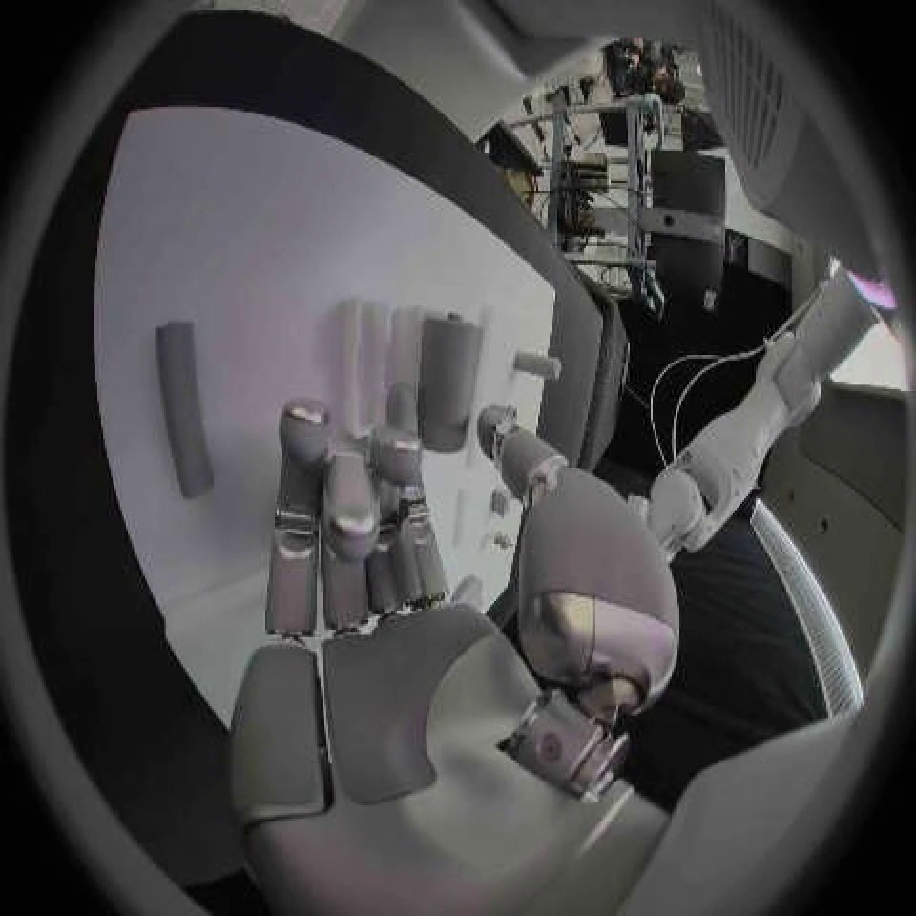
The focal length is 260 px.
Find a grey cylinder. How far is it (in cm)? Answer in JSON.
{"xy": [451, 355], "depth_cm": 13.4}
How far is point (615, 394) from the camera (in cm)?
121.8
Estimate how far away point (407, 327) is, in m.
0.140
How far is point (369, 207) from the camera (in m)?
0.102
